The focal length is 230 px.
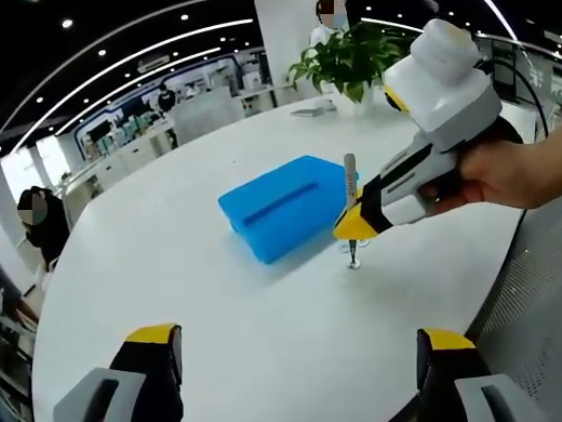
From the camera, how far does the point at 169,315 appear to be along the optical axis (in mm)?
242

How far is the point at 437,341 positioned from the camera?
70 mm

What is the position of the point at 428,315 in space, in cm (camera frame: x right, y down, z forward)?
(13.6, 9.8, 16.4)

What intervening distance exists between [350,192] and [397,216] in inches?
2.09

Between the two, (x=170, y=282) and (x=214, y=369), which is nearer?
(x=214, y=369)

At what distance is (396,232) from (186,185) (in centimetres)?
50.0

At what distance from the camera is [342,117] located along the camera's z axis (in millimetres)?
724

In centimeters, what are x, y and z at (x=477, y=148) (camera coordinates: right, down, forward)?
(12.8, -4.3, 10.5)

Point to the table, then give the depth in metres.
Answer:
[214, 360], 0.185 metres

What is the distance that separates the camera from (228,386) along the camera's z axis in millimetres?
160

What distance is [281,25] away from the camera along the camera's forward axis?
6.980ft

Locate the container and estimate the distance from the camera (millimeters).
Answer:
(283, 202), 365 millimeters

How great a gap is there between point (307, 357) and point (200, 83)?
16.955ft

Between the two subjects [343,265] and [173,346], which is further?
[343,265]

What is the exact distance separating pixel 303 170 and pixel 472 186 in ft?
0.89

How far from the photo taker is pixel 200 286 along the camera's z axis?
10.71 inches

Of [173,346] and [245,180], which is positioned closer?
[173,346]

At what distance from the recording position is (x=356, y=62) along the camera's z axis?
555 mm

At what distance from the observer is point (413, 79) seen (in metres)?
0.10
